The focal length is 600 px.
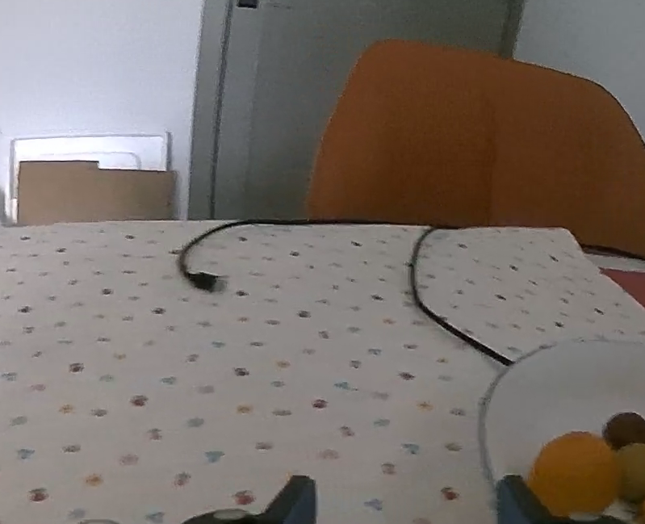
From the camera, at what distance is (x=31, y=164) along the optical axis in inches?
59.51

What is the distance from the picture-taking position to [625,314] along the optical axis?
1.385 ft

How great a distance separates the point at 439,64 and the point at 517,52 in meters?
1.098

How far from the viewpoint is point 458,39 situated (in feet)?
5.364

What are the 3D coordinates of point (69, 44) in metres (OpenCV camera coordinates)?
(-0.696, -0.600, 1.460)

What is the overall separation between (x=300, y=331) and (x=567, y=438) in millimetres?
175

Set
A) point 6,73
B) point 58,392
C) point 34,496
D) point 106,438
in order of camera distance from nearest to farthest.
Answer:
point 34,496
point 106,438
point 58,392
point 6,73

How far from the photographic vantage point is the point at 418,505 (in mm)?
234

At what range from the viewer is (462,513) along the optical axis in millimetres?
231

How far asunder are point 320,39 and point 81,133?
0.700 meters

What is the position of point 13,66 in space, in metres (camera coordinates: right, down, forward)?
(-0.860, -0.557, 1.445)

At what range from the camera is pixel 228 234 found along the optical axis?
474 millimetres

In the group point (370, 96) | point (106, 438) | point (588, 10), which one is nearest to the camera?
point (106, 438)

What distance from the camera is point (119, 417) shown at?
0.269 meters

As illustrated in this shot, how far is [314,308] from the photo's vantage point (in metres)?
0.379

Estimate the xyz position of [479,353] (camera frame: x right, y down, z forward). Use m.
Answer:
(0.094, 0.054, 0.348)

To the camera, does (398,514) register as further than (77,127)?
No

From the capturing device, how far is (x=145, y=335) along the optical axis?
334 millimetres

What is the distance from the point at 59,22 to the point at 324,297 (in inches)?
56.44

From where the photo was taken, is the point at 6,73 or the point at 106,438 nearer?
the point at 106,438

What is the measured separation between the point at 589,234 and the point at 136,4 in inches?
51.05

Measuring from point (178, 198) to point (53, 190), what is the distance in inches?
14.16
